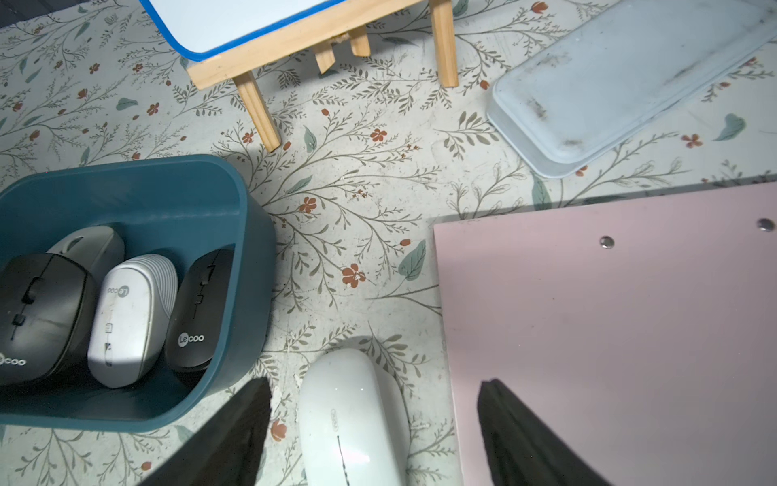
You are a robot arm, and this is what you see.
Does the white mouse at <352, 421> lie on the left-hand or right-hand side of the gripper? Answer: That's left.
Camera view: the grey mouse at <90, 249> left or right of the gripper? Answer: Left!
How far in front of the tool tip does the white mouse at <352, 421> sit along the tool axis, ignoring sideways offset? (in inches) Answer: About 1.5 in along the axis.
Teleop check — nudging the hand 4 in forward, would it still be short of the grey mouse at <90, 249>? Answer: Yes.
